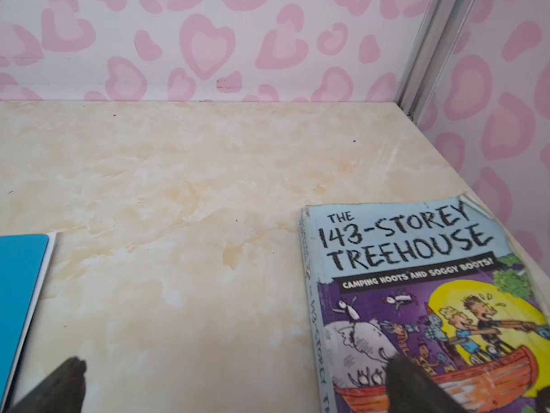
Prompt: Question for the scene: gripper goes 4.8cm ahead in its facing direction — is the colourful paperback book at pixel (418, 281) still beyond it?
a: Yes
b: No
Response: a

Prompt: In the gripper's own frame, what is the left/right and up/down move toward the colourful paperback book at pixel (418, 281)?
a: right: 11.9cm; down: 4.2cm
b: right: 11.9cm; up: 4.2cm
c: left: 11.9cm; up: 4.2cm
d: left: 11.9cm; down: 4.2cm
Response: a

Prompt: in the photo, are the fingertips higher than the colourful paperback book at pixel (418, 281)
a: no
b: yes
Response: a

